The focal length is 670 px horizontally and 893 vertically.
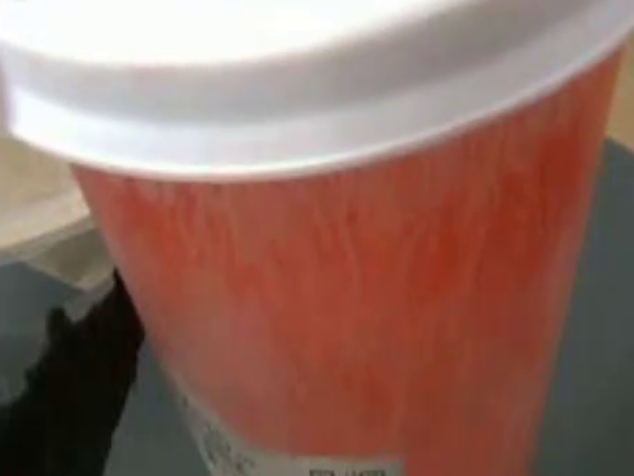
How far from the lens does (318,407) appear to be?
7.9 cm

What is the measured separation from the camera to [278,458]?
0.089m

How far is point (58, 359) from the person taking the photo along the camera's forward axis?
0.296ft

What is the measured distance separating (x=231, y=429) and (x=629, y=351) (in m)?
0.185

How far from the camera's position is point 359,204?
0.057 meters

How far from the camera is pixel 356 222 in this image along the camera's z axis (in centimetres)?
5.9

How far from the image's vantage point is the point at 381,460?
0.283 ft

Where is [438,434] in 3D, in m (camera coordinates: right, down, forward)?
(0.016, 0.019, 0.085)

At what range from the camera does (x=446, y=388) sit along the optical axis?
7.9 centimetres

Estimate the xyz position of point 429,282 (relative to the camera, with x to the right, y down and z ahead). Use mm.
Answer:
(12, 3, 67)

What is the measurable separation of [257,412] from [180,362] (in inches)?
0.43

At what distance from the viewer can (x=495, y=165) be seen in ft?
0.194

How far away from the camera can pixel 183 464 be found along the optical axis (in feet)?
0.778

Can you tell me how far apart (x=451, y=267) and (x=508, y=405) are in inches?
1.22

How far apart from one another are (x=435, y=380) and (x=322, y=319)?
17 millimetres

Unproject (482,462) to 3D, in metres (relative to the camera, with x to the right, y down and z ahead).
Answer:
(0.024, 0.025, 0.095)
